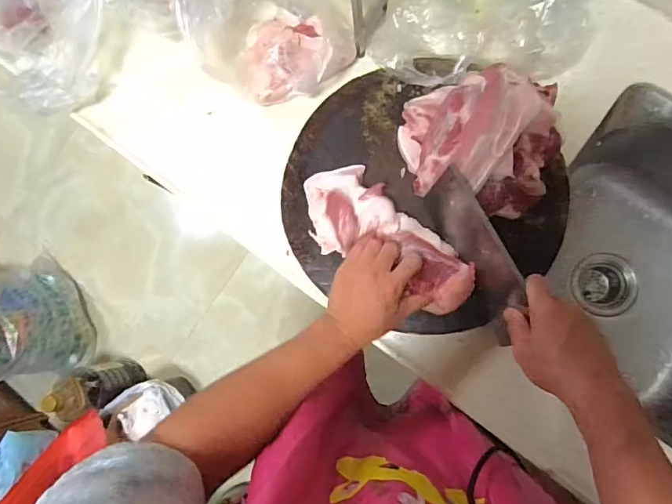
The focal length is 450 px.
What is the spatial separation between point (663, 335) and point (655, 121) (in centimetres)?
38.3

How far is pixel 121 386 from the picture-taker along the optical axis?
131.4cm

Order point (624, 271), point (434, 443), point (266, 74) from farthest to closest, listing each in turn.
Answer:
1. point (624, 271)
2. point (266, 74)
3. point (434, 443)

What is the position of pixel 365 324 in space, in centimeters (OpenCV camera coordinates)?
(3.4, 8.2, 50.6)

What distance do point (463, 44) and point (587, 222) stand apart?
46.6 centimetres

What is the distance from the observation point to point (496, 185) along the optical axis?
1.763 feet

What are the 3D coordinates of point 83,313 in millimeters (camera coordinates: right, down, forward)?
(-866, 211, 1523)

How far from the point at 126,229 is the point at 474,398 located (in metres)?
1.412

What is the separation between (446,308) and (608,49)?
1.350 ft

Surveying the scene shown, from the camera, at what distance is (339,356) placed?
48.6cm

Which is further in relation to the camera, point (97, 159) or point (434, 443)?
point (97, 159)

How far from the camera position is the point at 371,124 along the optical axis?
0.618 meters

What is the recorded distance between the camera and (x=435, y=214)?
588 millimetres

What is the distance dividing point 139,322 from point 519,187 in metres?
1.414

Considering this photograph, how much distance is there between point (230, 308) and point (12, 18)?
3.116 feet

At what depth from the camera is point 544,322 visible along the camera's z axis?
0.432 meters

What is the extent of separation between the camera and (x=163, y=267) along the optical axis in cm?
160.0

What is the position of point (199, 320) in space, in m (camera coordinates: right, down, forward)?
(-0.458, 0.234, 1.498)

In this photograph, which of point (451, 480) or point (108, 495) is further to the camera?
point (451, 480)

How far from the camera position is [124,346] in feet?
5.098

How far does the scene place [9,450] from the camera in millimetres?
1024

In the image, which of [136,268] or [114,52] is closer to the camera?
[114,52]

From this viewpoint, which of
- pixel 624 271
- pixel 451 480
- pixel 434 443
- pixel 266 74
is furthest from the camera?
pixel 624 271
